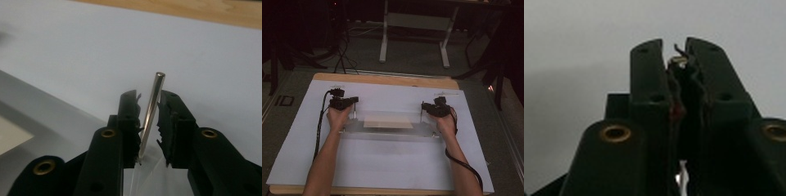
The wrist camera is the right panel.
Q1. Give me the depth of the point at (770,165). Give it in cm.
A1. 6.5 cm

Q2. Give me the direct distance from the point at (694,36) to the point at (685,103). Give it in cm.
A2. 10.3 cm

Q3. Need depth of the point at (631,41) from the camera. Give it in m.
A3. 0.164 m

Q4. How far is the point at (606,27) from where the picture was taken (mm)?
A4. 161 mm

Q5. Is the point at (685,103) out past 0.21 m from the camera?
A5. no

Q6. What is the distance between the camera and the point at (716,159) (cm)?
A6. 8.0 cm

